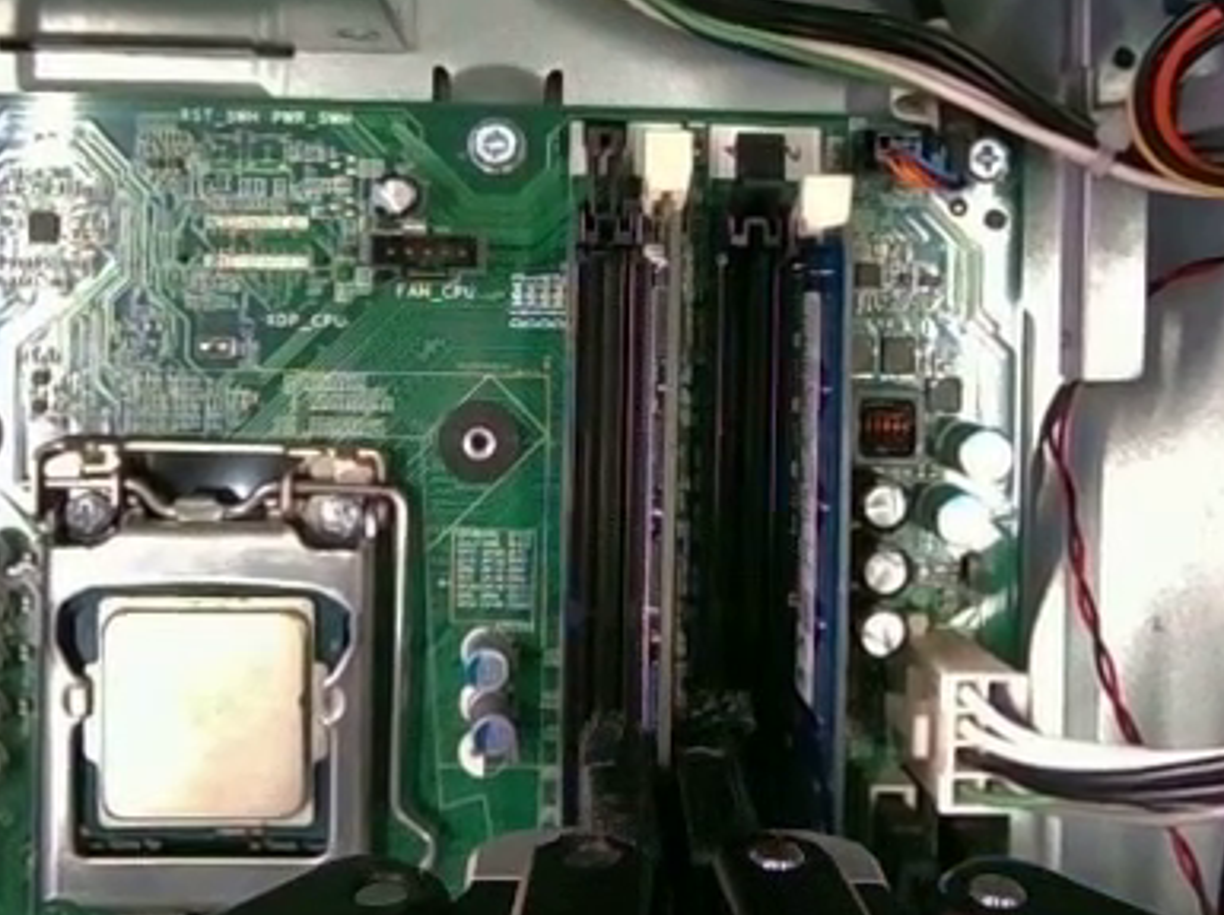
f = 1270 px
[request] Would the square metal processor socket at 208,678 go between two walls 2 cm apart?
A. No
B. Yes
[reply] A
